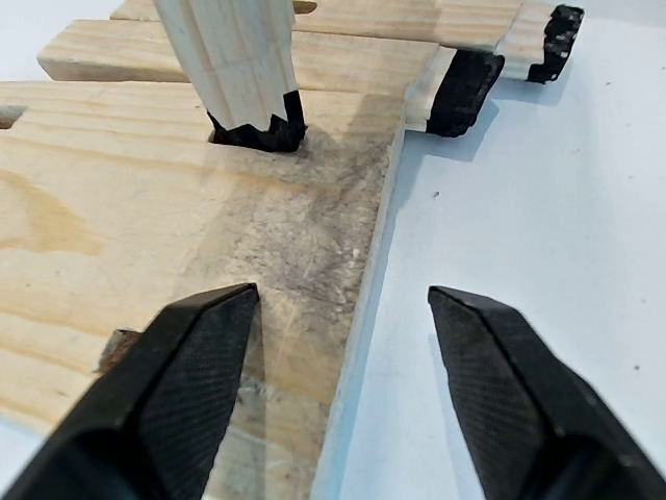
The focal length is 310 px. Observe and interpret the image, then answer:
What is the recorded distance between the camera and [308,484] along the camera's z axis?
8.0 centimetres

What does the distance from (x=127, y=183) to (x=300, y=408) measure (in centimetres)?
11.2

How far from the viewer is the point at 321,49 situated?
0.550 ft

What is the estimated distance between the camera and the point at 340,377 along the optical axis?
0.088 metres

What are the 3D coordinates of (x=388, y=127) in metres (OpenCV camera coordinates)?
(0.020, -0.059, 0.129)

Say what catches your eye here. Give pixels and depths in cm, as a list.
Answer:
- board [256, 130]: 12.7 cm

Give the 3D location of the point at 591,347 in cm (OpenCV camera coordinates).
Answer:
(8.6, 2.6, 10.8)

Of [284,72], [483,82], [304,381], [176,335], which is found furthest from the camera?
[483,82]

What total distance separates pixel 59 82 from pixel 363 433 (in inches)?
8.93

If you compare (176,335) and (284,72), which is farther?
(284,72)

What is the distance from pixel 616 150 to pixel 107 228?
0.222 meters

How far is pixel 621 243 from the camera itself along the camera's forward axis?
125 millimetres

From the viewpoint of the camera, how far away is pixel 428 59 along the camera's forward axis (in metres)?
0.156

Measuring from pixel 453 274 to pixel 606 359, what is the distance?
56 mm

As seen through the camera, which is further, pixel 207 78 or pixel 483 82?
pixel 483 82

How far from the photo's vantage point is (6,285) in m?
0.111

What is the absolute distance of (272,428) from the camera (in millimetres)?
83

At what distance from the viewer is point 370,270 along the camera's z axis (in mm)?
108
